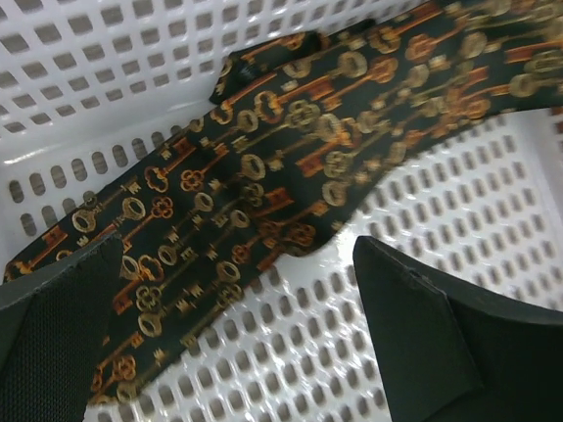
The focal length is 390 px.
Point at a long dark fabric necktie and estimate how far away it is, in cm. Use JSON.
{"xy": [263, 178], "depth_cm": 17.7}
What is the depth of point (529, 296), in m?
0.214
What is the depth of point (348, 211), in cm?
17.8
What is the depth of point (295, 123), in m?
0.174
